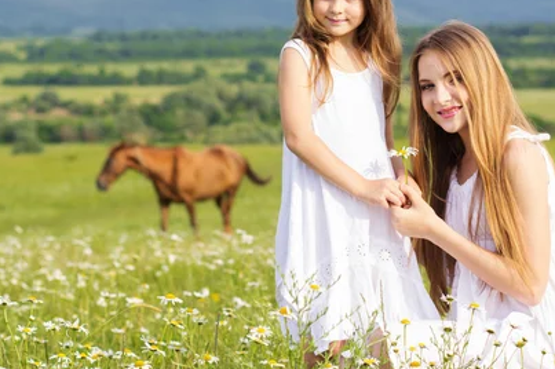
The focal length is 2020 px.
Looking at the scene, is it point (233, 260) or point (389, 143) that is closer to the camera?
point (389, 143)

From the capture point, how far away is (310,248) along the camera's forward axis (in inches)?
335

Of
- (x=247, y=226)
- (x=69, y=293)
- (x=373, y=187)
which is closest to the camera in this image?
(x=373, y=187)

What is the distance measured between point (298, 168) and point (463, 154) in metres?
0.84

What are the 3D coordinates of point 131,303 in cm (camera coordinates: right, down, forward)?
(-56, 46, 777)

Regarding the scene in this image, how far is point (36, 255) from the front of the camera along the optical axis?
20018 mm

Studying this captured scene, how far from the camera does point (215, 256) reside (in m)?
16.8

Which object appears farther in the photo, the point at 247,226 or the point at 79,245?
the point at 247,226

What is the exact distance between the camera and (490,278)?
805 cm

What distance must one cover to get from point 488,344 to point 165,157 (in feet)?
82.7

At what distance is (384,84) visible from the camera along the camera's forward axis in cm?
934

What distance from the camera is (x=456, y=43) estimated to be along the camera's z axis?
8230 mm

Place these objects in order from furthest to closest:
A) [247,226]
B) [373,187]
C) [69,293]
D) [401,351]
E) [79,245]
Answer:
1. [247,226]
2. [79,245]
3. [69,293]
4. [373,187]
5. [401,351]

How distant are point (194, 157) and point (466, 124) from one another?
2491cm

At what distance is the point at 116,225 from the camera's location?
50769 millimetres

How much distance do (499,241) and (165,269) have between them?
663 centimetres

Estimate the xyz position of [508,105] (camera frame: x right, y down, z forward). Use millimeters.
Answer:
(963, -330, 8384)

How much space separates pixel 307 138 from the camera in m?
8.53

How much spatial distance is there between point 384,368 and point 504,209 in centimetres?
86

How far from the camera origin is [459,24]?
27.9 feet

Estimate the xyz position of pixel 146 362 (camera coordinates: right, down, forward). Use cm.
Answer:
(-43, 58, 662)

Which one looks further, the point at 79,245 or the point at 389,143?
the point at 79,245

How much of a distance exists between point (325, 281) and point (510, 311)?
786mm
